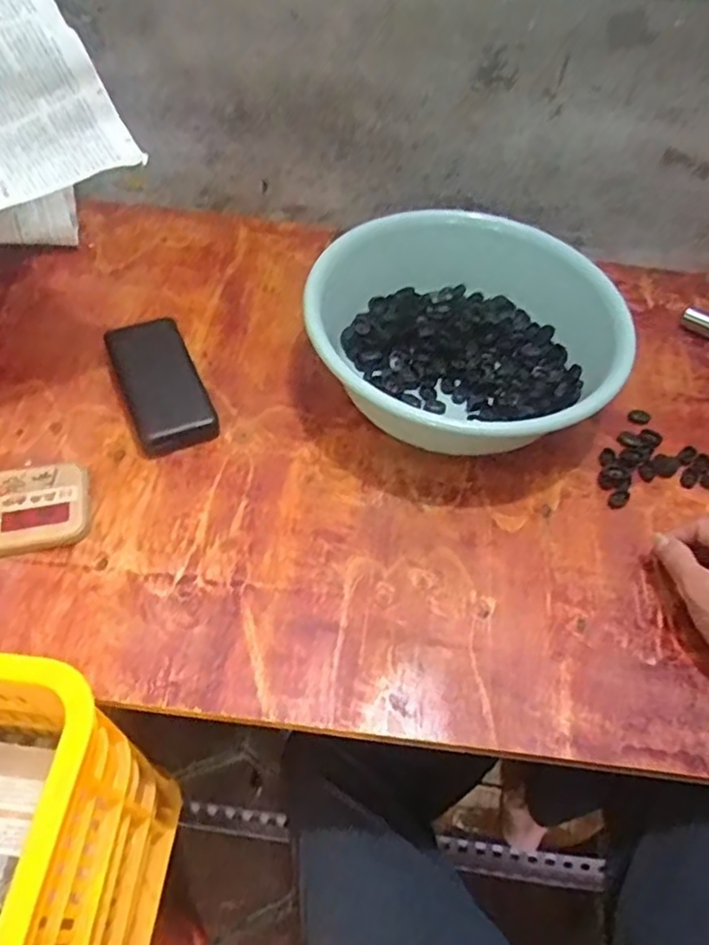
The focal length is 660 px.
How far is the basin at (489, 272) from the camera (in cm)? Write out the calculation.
Opposite edges: (305, 328), (635, 328)
Actual size ≈ 32.6 cm
Apparent size = 635 − 305 = 330 px
Distance = focal length × actual size ÷ apparent size = 660 × 32.6 ÷ 330 = 65.2 cm
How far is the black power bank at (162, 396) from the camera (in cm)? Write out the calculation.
Opposite edges: (137, 323), (186, 448)
Actual size ≈ 13.0 cm
Apparent size = √((186 − 137)² + (448 − 323)²) = 134 px
Distance = focal length × actual size ÷ apparent size = 660 × 13.0 ÷ 134 = 64.0 cm
